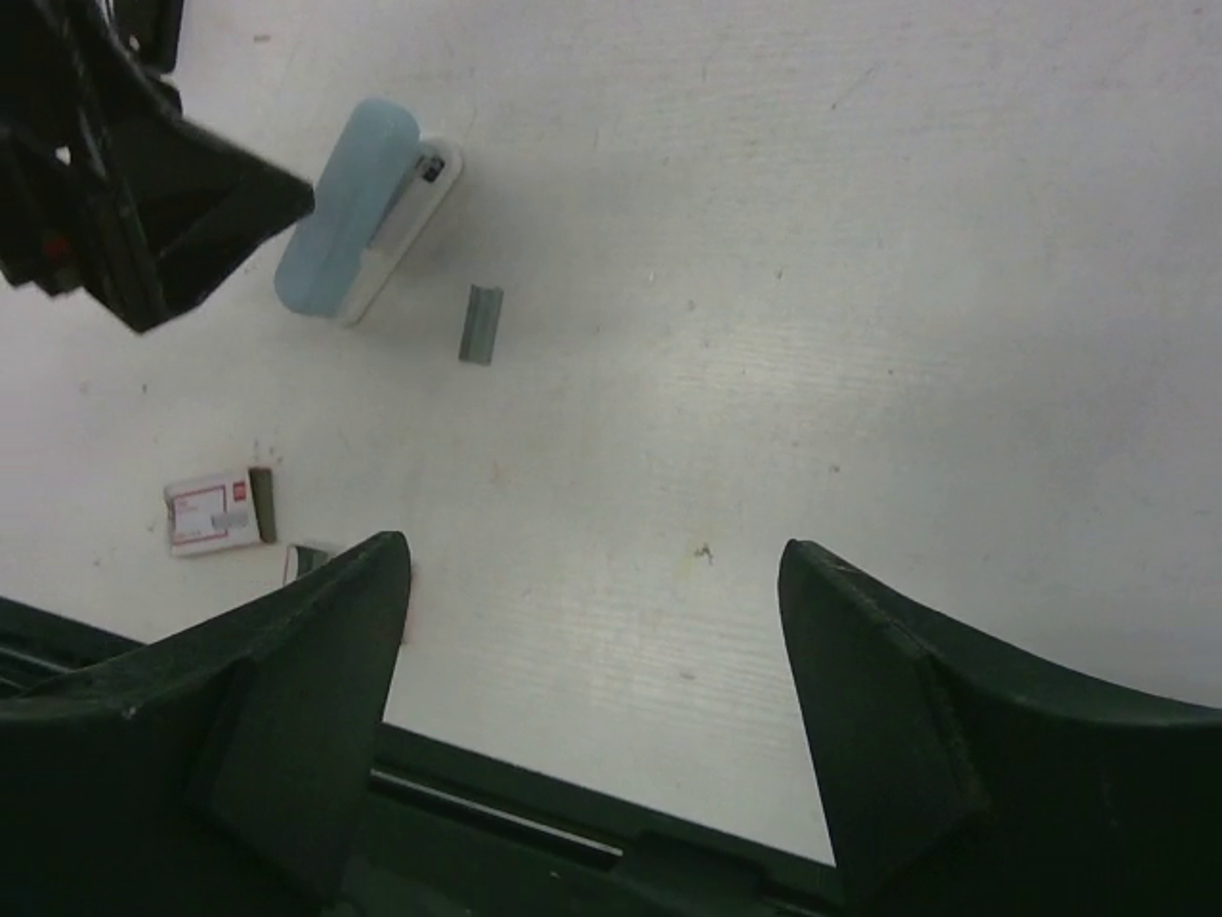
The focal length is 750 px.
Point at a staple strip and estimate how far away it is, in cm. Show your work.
Location: (482, 325)
Edge pixels: (473, 364), (488, 287)
Size in pixels = √((488 - 473)² + (364 - 287)²) = 78 px
Physical size ≈ 3.6 cm
Depth = focal length × physical size / size in pixels = 750 × 3.6 / 78 = 34.6 cm
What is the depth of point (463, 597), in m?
0.342
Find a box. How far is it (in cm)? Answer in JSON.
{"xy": [214, 512], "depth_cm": 38.8}
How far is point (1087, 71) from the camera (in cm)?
26.1
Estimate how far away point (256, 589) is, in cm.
38.9
